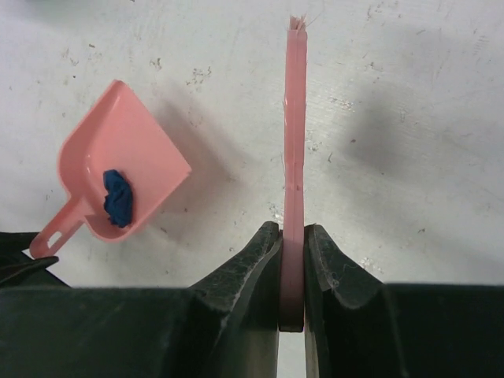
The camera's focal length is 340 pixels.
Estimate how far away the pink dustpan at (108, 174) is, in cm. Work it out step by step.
Physical span ≈ 20.5 cm
Opposite edges: (34, 257), (156, 122)
Span in pixels = √((156 − 34)² + (257 − 122)²) = 182 px
Depth = focal length × physical span ÷ span in pixels = 340 × 20.5 ÷ 182 = 38.3 cm
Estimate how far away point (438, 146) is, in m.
0.307
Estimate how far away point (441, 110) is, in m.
0.305
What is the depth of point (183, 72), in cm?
41.2
